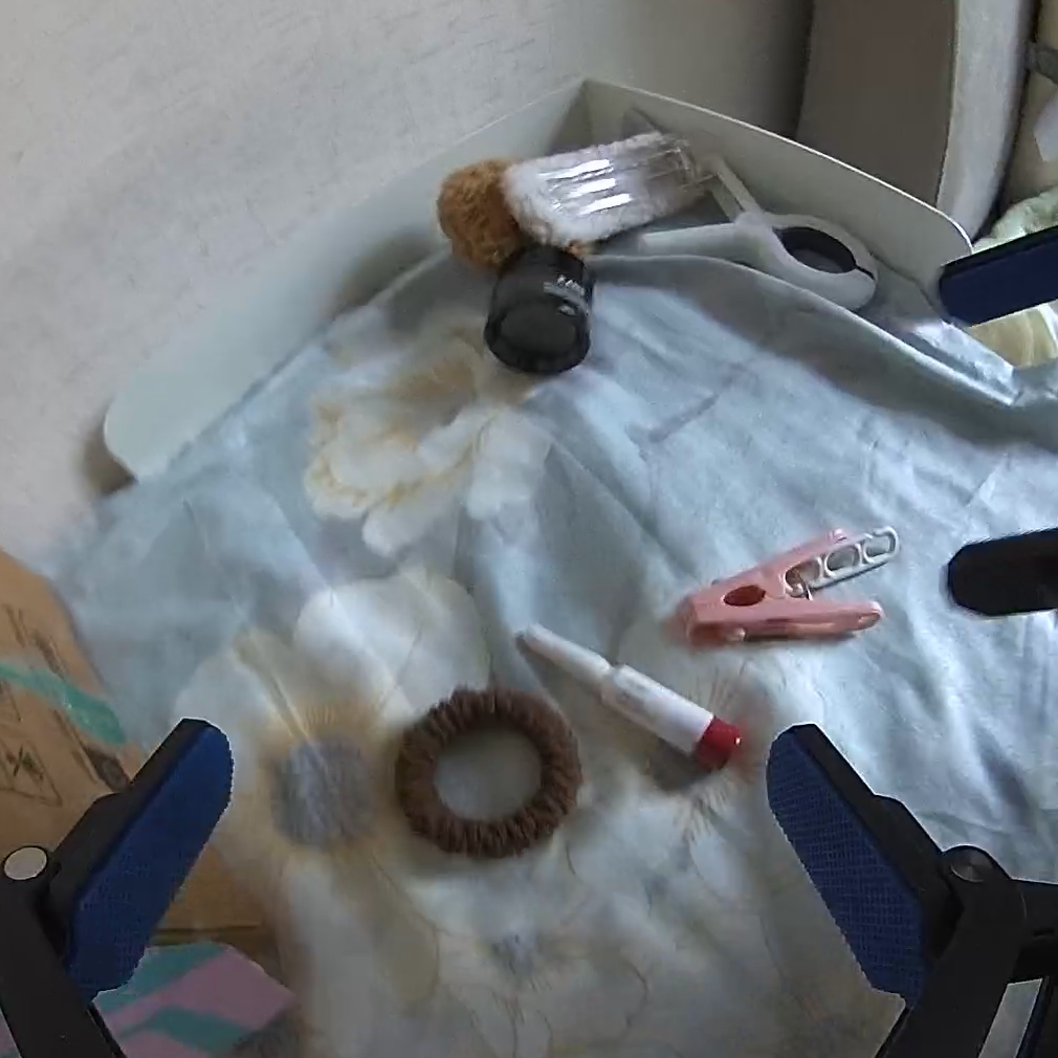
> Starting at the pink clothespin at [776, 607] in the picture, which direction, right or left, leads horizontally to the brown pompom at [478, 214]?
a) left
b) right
a
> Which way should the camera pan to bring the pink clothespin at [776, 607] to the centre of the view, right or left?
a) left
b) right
b
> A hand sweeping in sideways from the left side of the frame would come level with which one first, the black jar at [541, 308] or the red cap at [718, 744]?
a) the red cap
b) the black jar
b
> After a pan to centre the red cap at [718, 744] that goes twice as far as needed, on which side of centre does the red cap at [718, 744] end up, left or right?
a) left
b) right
a
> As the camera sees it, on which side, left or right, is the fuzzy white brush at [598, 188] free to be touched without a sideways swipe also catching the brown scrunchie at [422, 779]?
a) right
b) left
a
